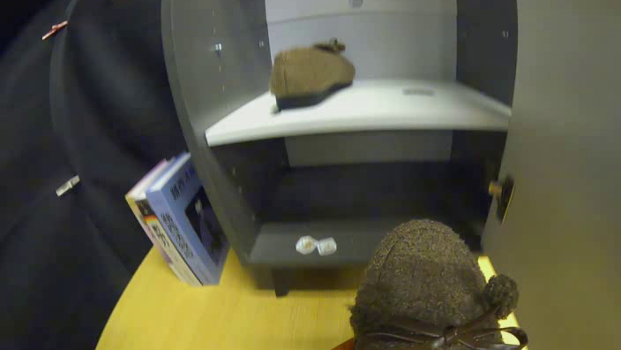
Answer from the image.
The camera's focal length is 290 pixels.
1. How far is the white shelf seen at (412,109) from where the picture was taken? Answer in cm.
29.0 cm
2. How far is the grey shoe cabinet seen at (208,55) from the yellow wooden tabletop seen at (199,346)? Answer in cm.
51.0 cm
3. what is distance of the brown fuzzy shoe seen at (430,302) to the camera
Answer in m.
0.102 m
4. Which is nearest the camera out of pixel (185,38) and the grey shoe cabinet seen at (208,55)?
Pixel (185,38)
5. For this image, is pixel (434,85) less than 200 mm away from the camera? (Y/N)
N
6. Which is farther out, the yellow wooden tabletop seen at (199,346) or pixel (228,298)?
Pixel (228,298)
